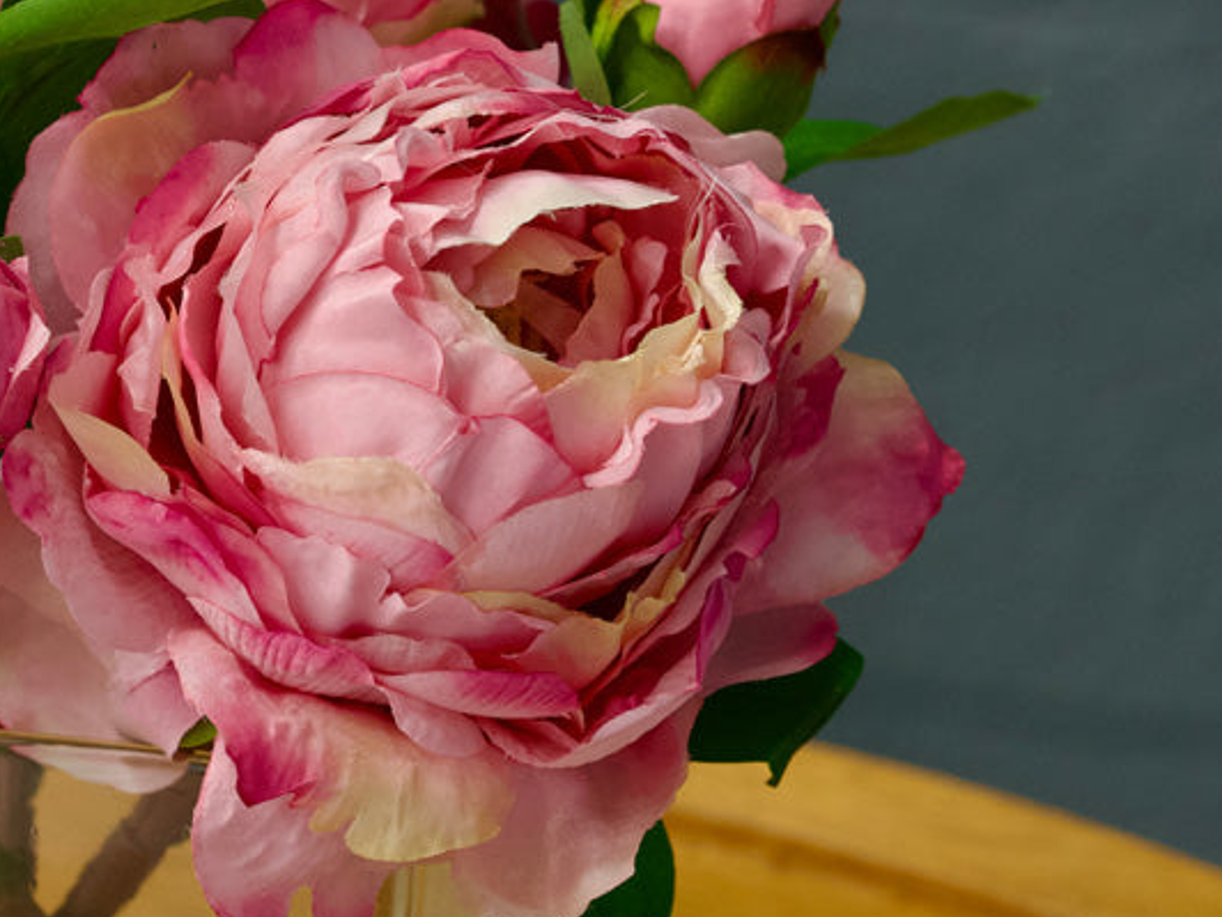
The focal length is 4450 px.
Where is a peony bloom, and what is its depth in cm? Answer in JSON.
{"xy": [442, 476], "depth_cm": 53.0}
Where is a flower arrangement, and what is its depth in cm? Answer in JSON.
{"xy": [152, 286], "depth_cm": 55.1}
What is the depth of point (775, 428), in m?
0.561
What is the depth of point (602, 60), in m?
0.630
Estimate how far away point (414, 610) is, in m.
0.534
